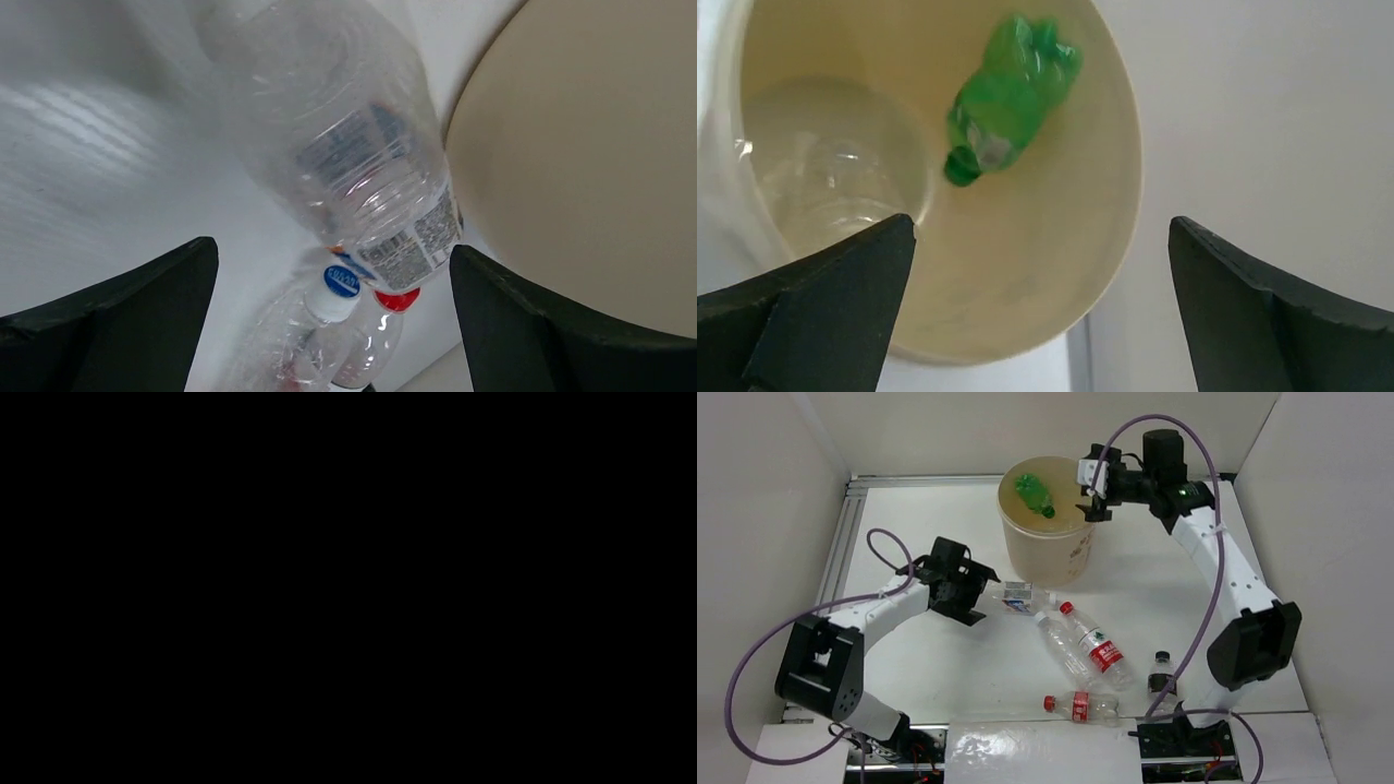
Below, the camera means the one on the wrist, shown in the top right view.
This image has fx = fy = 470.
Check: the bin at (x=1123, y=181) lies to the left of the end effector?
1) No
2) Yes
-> 1
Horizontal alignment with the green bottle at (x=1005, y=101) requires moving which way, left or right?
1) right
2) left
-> 2
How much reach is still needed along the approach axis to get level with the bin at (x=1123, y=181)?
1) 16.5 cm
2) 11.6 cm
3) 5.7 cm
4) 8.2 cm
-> 2
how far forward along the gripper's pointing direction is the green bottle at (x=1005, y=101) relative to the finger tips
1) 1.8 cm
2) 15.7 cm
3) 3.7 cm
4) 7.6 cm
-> 2
